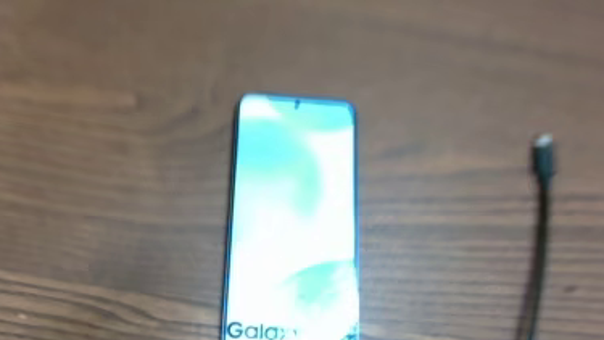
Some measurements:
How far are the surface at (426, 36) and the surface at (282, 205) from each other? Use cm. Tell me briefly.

Just about 16.5 cm.

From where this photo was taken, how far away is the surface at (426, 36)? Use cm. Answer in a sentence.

That's 38.1 cm.

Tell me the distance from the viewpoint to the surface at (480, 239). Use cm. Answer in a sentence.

It's 33.5 cm away.

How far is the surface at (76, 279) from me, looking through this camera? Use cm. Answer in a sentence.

It's roughly 28.2 cm from the lens.

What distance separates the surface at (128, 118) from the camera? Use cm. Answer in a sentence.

I'd estimate 32.0 cm.

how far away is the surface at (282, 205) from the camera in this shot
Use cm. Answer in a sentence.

That's 31.0 cm.

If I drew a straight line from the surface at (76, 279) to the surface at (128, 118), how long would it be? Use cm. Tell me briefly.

Straight line: 10.3 cm.

